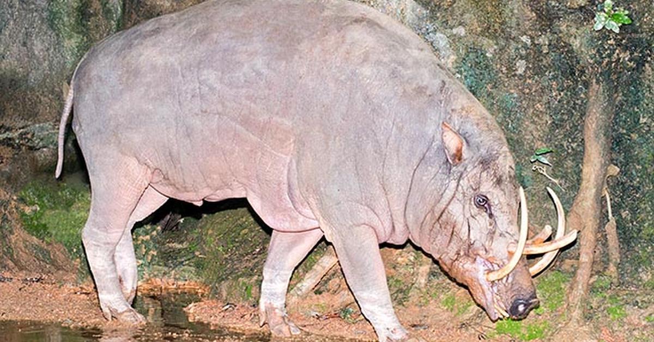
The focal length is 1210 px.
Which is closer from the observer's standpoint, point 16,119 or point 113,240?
point 113,240

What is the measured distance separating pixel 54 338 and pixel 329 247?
211 cm

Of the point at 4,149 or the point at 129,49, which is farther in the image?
the point at 4,149

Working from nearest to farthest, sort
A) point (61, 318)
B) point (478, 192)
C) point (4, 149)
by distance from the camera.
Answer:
point (478, 192) < point (61, 318) < point (4, 149)

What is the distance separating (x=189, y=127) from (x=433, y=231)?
6.02 feet

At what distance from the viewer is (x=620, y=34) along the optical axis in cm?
856

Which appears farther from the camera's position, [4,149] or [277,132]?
[4,149]

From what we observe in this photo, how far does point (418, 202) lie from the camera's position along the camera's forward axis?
25.5 feet

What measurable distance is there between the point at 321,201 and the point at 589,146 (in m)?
2.02

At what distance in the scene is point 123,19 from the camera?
36.0 feet

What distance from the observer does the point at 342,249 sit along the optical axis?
7859mm

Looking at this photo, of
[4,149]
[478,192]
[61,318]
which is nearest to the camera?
[478,192]

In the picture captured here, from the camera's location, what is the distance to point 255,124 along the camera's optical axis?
26.4 ft

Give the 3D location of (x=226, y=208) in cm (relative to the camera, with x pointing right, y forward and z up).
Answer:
(-87, 1051, -33)

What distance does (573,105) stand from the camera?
870 centimetres

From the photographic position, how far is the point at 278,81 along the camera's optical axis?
26.1ft

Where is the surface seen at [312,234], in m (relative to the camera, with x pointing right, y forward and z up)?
(-0.11, 8.65, -0.46)

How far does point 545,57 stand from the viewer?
873cm

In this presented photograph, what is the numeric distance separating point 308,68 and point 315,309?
2.06m

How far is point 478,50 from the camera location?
28.9ft

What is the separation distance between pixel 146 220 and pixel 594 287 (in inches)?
155

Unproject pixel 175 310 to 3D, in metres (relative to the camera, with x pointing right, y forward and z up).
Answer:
(-1.17, 9.32, -1.08)

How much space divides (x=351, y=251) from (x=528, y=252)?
113 cm
